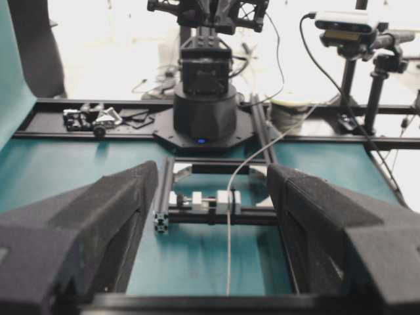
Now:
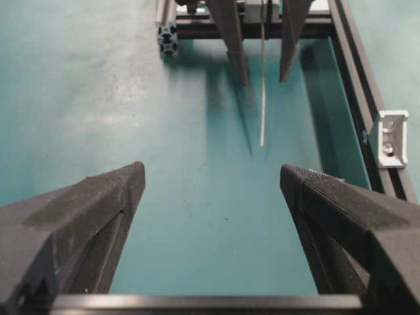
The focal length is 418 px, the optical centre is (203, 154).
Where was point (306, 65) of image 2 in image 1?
[261, 244]
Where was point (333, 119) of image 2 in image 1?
[279, 286]
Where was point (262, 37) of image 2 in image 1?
[228, 223]
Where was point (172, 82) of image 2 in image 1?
[163, 254]
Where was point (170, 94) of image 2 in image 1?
[161, 264]
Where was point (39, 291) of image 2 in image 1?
on the gripper
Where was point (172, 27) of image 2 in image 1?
[165, 215]
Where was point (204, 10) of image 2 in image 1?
[188, 204]
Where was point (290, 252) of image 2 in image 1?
out of view
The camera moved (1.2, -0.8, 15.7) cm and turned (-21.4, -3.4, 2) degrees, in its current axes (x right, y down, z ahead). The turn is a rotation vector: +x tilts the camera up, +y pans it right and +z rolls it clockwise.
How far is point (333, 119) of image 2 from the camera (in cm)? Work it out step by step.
Same point in image 1: (279, 286)
Lens distortion: small
With the camera's turn undone = (279, 286) rotated by (21.4, 3.4, -2) degrees = (303, 123)
Shift in x = 303 - 333 = -30 px
Pixels from centre = 303 - 203 = 100 px
Depth = (focal length × move right - pixels from centre × move ahead) / shift = (418 × 1.2 - 100 × 15.7) / (-30) = (501.6 - 1570) / (-30) = -1068.4 / (-30) = 35.6 cm
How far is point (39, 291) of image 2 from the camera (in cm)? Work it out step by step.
Same point in image 1: it moves with the camera, so can't triangulate
Estimated depth ≈ 8.7 cm
